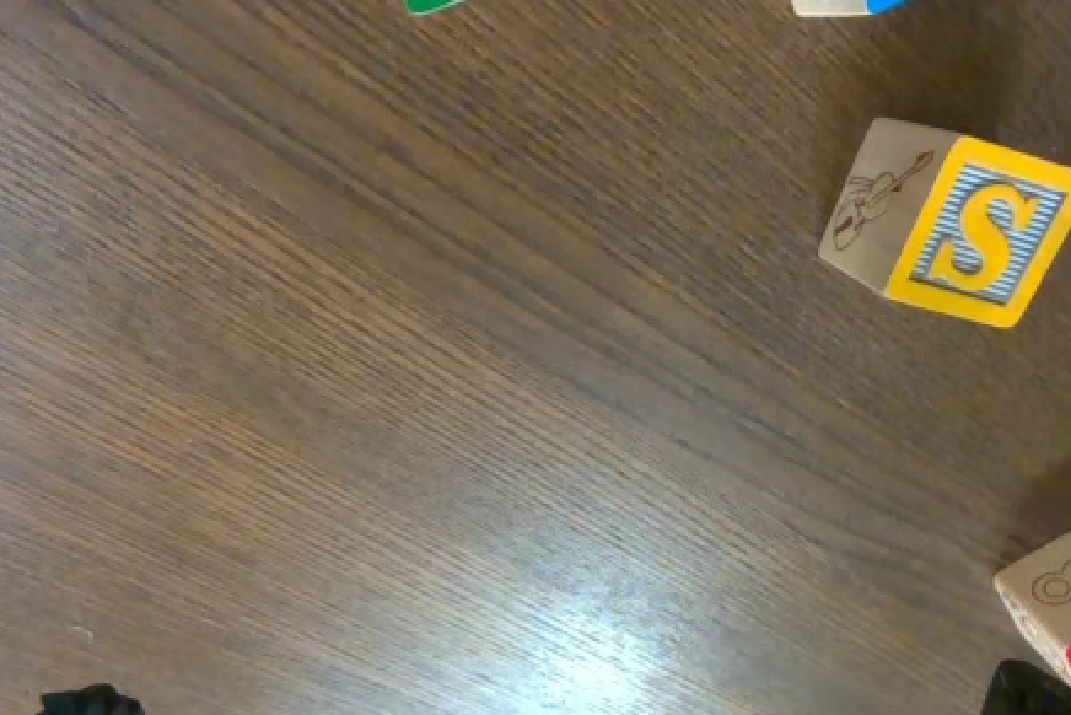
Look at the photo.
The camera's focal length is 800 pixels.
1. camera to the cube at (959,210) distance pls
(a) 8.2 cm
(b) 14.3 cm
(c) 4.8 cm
b
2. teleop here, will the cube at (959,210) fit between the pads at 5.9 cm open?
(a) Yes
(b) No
a
